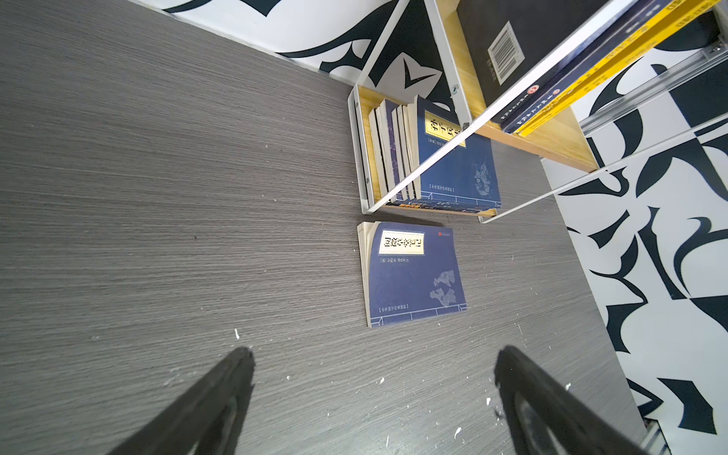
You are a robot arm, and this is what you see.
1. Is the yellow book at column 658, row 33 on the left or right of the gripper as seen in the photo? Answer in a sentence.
To bring the tool in line with the yellow book at column 658, row 33, nudge it right.
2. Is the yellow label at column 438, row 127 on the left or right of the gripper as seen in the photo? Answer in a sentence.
To bring the tool in line with the yellow label at column 438, row 127, nudge it right.
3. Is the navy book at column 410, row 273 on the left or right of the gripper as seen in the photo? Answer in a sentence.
To bring the tool in line with the navy book at column 410, row 273, nudge it right.
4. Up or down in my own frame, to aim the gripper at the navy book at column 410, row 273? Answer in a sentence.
For pointing at the navy book at column 410, row 273, the required vertical shift in the end effector's frame is down.
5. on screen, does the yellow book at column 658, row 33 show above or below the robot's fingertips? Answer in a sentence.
In the picture, the yellow book at column 658, row 33 is above the robot's fingertips.
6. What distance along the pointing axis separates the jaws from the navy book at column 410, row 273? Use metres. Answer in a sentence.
Along the tool axis, the navy book at column 410, row 273 sits beyond the tool tip by 0.239 m.
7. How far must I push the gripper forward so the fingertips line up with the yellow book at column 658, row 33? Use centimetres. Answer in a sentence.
Along the gripper's pointing direction, the yellow book at column 658, row 33 lies ahead of the fingertips by 14.0 cm.
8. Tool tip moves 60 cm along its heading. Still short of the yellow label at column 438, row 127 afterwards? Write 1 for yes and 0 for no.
0
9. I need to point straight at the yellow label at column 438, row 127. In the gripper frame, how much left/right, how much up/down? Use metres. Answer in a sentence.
In the end effector's frame, pointing the fingers straight at the yellow label at column 438, row 127 calls for a shift of 0.096 m right and 0.033 m up.
